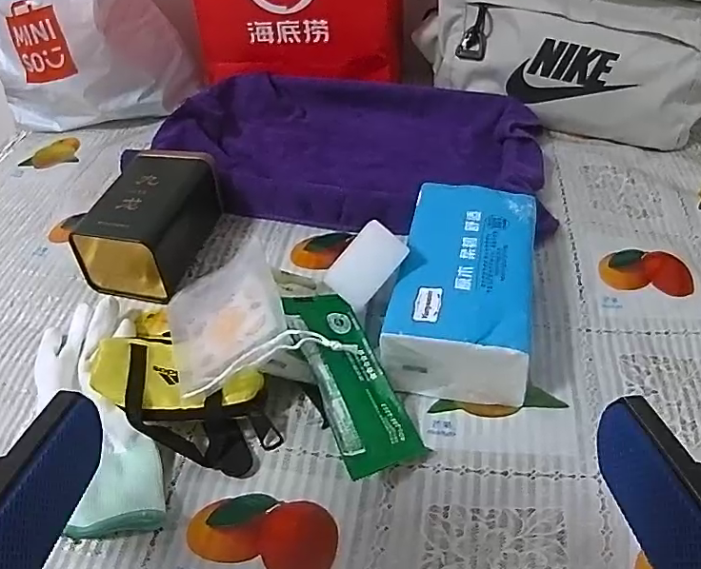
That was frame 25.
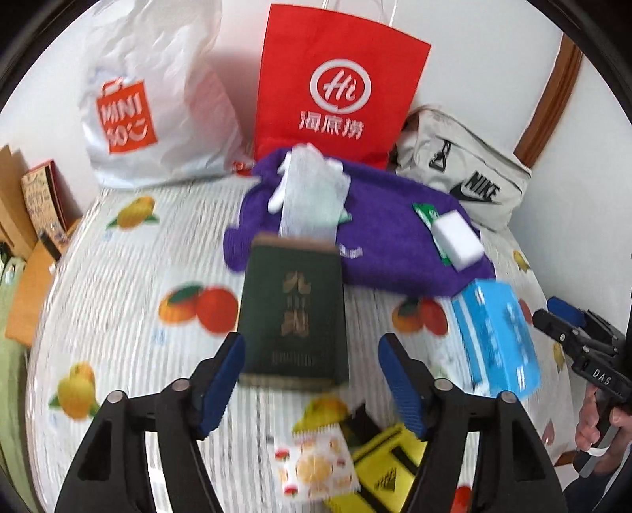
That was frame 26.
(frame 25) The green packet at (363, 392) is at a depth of 13 in.
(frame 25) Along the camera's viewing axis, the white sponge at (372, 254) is 14 in out.
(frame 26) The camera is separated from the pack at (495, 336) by 8 in.
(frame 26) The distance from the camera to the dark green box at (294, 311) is 7 in.
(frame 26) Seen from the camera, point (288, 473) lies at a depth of 6 in.
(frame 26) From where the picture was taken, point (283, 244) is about 8 in away.
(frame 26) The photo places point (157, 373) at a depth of 7 in.
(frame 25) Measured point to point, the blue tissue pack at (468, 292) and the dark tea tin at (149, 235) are 9 in apart.
